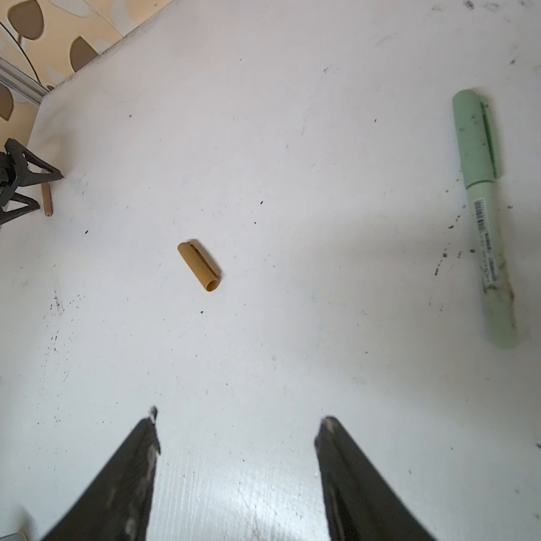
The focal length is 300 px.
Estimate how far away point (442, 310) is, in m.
0.167
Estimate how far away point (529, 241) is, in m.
0.154
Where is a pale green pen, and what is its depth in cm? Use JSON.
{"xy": [480, 160], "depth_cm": 16.5}
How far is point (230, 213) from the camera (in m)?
0.275
